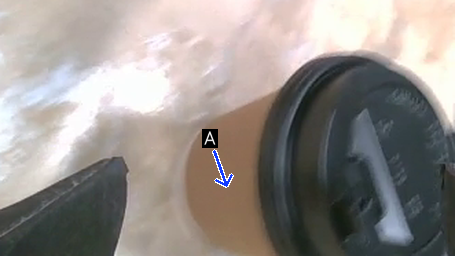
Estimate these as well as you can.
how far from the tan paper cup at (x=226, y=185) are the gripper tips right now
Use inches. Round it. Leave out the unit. 2
